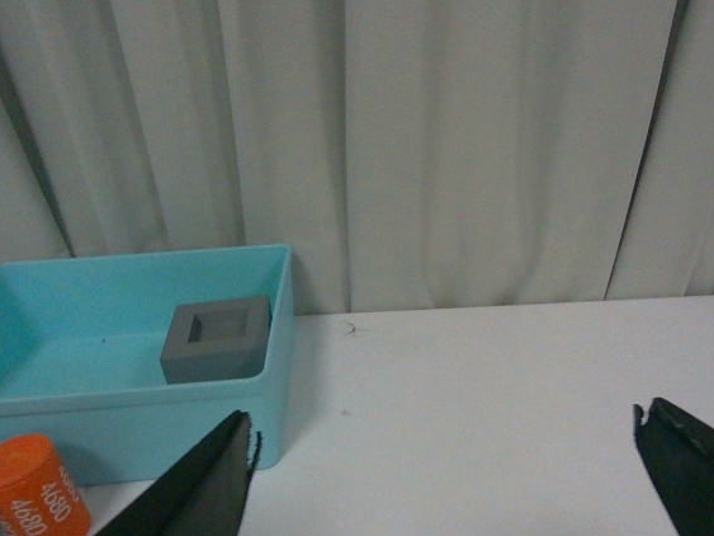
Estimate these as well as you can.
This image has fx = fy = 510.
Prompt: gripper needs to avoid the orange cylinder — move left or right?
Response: Right

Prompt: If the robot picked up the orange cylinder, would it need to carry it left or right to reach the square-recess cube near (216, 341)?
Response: Right

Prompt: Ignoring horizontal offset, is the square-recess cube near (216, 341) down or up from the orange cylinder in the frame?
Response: Up

